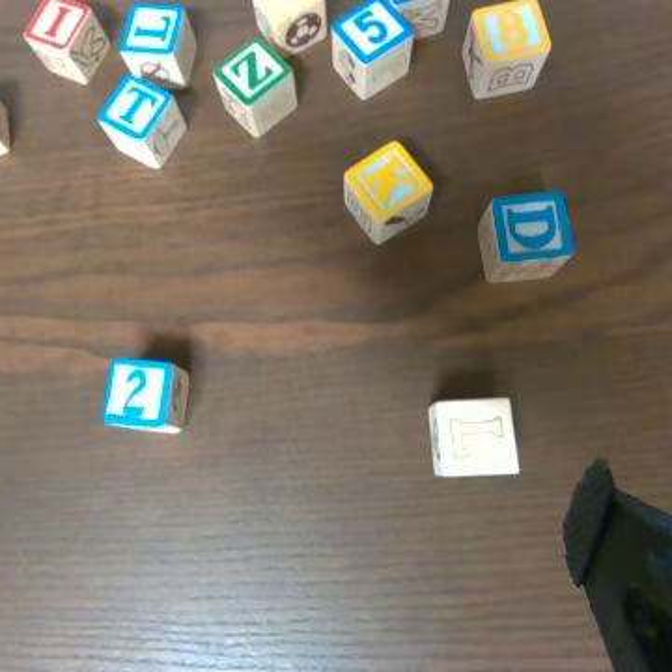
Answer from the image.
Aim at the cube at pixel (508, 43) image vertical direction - up
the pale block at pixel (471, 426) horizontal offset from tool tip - right 4 inches
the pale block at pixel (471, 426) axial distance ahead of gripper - 5 inches
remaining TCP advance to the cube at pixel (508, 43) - 9 inches
